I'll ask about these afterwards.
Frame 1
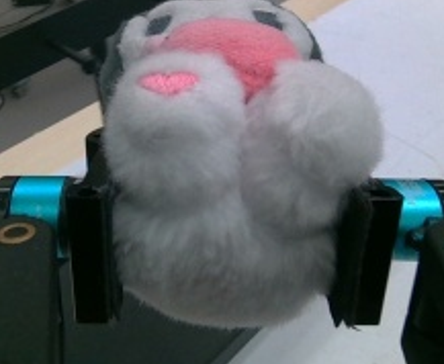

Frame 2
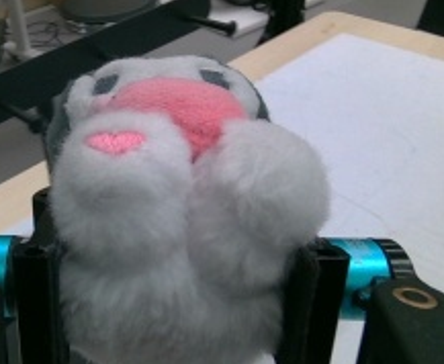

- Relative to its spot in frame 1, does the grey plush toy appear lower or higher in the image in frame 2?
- lower
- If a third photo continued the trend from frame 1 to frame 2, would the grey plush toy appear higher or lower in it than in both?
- lower
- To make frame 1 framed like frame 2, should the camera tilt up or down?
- up
